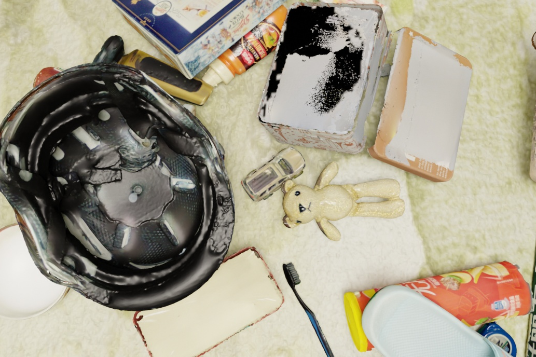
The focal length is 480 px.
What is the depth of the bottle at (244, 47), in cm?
65.5
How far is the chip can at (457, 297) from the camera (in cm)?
58.8
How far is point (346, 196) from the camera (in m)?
0.58
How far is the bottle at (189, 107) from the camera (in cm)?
63.3
